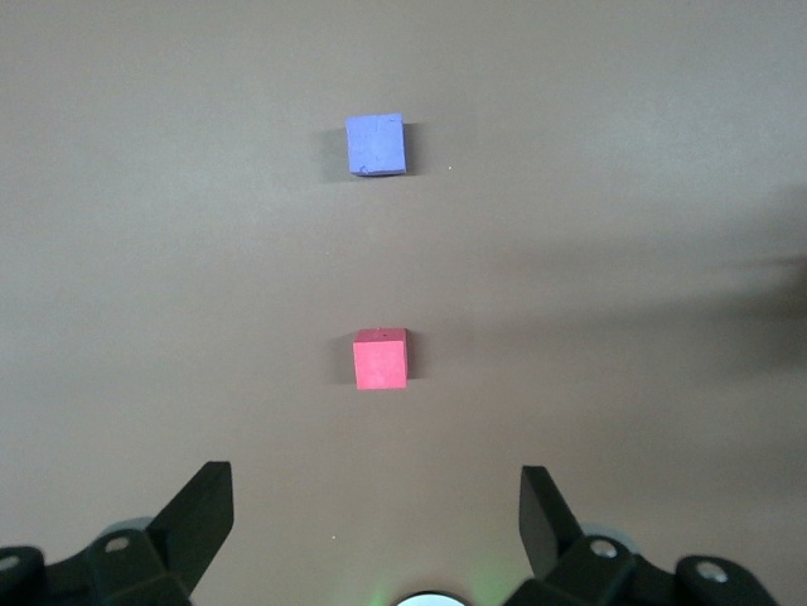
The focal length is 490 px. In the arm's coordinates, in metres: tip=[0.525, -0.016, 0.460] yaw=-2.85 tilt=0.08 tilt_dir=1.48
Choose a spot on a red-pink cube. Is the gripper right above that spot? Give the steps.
Red-pink cube: at (380, 347)
Where the gripper would land: (410, 299)
Gap right in the image ≈ -0.035 m
Gap up in the image ≈ -0.049 m
Image right, in the arm's axes = (cos(yaw), sin(yaw)) = (cos(-2.85), sin(-2.85)) = (-0.958, -0.287)
Image up, in the arm's axes = (-sin(yaw), cos(yaw)) = (0.287, -0.958)
Move = gap right × image right + gap up × image up = -0.035 × (-0.958, -0.287) + (-0.049) × (0.287, -0.958) = (0.019, 0.057) m
Goal = tip + move = (0.525, -0.016) + (0.019, 0.057) = (0.544, 0.041) m
Length of the move = √(0.019² + 0.057²) = 0.060 m
Lined up (within 0.02 m)? 0.060 ≥ 0.02, so no
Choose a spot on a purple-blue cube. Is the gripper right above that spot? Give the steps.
Purple-blue cube: at (376, 154)
Where the gripper would land: (410, 299)
Gap right in the image ≈ -0.033 m
Gap up in the image ≈ 0.170 m
Image right, in the arm's axes = (cos(yaw), sin(yaw)) = (cos(-2.85), sin(-2.85)) = (-0.958, -0.287)
Image up, in the arm's axes = (-sin(yaw), cos(yaw)) = (0.287, -0.958)
Move = gap right × image right + gap up × image up = -0.033 × (-0.958, -0.287) + 0.170 × (0.287, -0.958) = (0.080, -0.153) m
Goal = tip + move = (0.525, -0.016) + (0.080, -0.153) = (0.605, -0.169) m
Length of the move = √(0.080² + (-0.153)²) = 0.173 m
Lined up (within 0.02 m)? 0.173 ≥ 0.02, so no
